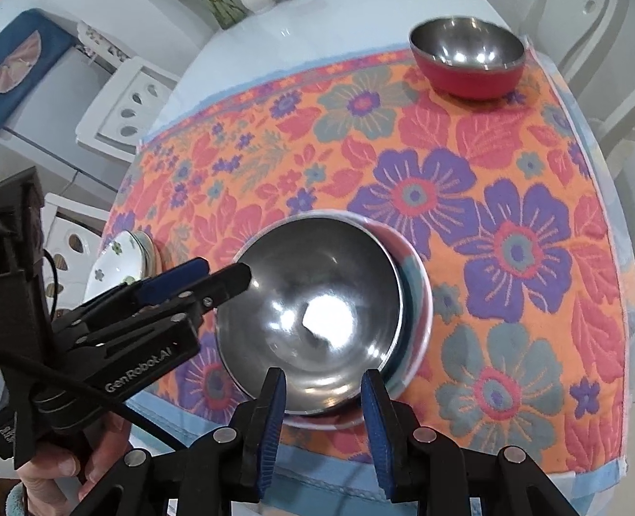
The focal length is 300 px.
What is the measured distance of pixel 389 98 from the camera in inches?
11.83

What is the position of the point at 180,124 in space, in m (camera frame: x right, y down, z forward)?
(-0.264, -0.271, 0.510)

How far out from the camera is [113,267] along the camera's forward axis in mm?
371

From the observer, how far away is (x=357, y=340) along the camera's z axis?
0.526ft

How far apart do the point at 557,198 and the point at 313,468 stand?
0.292 metres

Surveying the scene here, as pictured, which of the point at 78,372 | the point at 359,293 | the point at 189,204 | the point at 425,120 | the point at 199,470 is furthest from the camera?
the point at 189,204

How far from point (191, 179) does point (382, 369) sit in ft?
1.242

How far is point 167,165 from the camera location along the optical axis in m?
0.460

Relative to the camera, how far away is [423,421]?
0.573 ft

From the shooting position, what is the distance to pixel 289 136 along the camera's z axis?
1.120ft

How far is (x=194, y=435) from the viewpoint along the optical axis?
0.247 meters

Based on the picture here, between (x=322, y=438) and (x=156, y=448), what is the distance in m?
0.224

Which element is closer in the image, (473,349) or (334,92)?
(473,349)

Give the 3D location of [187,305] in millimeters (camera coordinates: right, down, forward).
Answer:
(-63, 22, 135)

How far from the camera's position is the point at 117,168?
1.052 metres

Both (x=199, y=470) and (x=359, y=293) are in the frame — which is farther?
(x=359, y=293)

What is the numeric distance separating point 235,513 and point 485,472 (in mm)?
267

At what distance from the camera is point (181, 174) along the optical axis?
0.422m

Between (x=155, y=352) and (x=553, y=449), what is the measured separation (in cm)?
24.4

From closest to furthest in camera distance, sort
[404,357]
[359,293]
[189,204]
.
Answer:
[404,357] → [359,293] → [189,204]

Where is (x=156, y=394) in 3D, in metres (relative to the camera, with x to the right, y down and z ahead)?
(-0.188, 0.152, 0.286)

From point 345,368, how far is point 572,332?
163mm

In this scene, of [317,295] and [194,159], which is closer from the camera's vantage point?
[317,295]
